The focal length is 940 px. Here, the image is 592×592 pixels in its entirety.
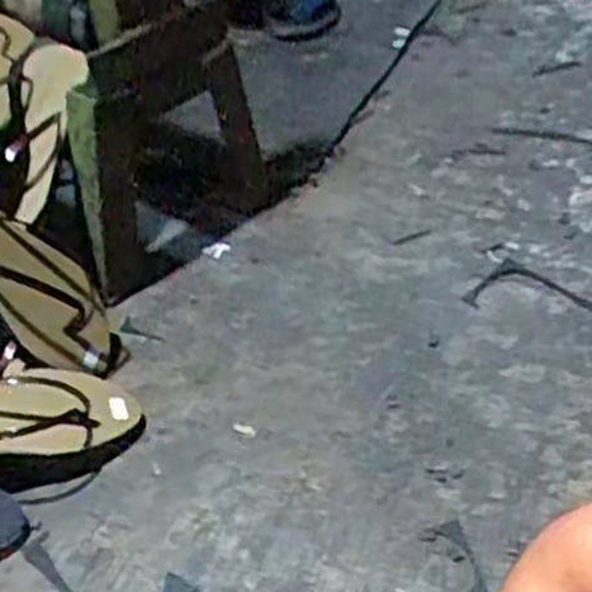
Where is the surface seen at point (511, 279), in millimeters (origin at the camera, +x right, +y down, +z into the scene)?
(216, -16, 954)

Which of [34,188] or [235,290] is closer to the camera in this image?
[34,188]

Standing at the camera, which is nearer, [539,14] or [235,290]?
[235,290]

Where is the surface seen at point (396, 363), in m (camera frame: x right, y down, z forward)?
(0.094, 0.063, 0.881)

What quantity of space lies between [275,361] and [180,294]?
0.151m

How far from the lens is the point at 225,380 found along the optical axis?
88.8cm

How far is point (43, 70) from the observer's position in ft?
3.114

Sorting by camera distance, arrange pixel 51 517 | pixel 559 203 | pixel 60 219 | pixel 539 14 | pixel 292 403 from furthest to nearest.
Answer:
pixel 539 14 → pixel 559 203 → pixel 60 219 → pixel 292 403 → pixel 51 517

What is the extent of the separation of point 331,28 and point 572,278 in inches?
23.45

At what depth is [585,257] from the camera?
964 mm

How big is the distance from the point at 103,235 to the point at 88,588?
394mm

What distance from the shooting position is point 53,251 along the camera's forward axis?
2.869 feet

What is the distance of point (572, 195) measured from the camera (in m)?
1.043

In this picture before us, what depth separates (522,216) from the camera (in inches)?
40.60

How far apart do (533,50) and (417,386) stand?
67.8 centimetres

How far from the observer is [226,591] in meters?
0.690

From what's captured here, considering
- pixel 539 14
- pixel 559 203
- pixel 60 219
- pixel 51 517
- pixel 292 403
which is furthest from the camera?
pixel 539 14

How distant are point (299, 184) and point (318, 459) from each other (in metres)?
0.454

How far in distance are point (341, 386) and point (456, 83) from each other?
0.594m

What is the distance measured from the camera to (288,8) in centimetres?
137.9

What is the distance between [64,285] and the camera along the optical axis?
87.4 centimetres

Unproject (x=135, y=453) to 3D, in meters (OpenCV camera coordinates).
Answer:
(-0.142, 0.139, 0.824)

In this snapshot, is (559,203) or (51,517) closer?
(51,517)
